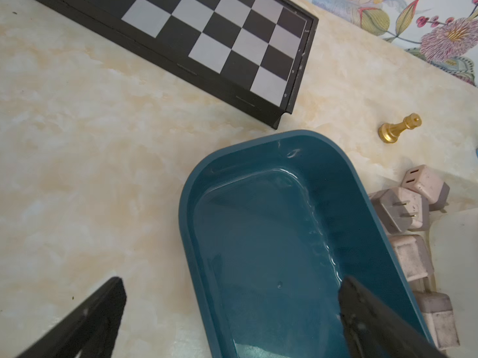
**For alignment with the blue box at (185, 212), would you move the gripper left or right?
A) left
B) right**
A)

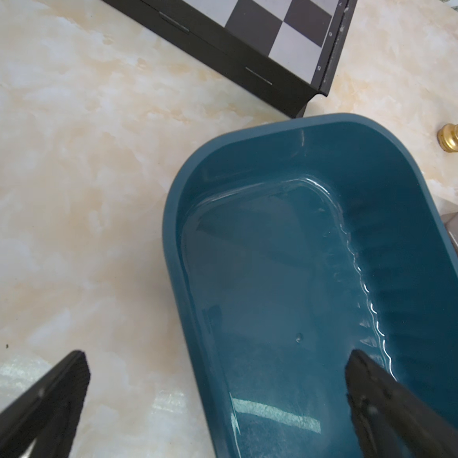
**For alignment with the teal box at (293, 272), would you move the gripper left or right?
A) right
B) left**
A)

